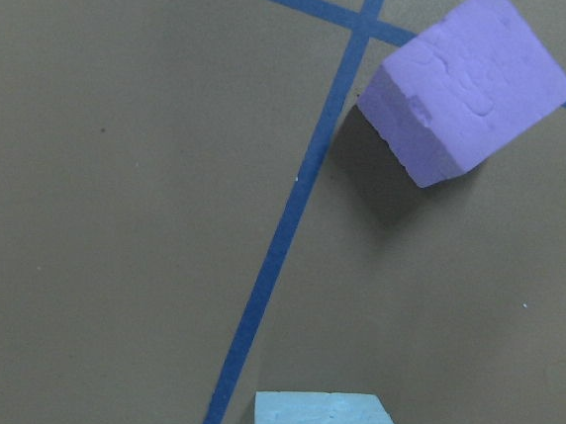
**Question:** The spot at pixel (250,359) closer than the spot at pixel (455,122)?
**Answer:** no

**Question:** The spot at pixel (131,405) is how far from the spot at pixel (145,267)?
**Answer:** 70 mm

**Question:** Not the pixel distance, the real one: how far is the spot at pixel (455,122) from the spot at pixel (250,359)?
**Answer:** 148 mm

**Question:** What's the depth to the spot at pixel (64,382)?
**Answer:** 228 mm

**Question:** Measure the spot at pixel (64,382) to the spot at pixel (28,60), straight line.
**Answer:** 167 mm

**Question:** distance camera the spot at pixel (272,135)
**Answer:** 237 mm

